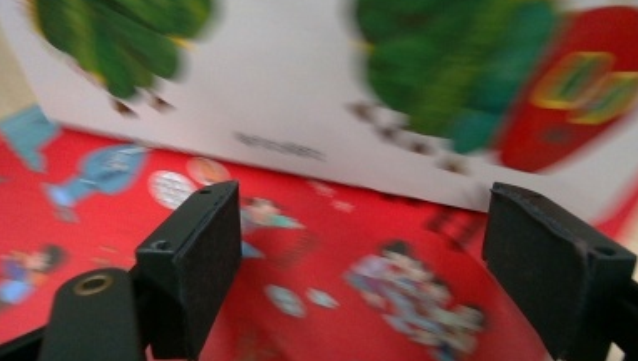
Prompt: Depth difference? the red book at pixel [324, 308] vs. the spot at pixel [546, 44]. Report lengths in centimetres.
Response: 3.4 cm

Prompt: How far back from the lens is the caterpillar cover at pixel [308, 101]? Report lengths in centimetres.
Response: 8.3 cm

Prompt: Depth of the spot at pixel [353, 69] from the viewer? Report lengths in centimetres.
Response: 7.5 cm

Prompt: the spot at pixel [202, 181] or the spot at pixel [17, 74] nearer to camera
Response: The spot at pixel [202, 181]

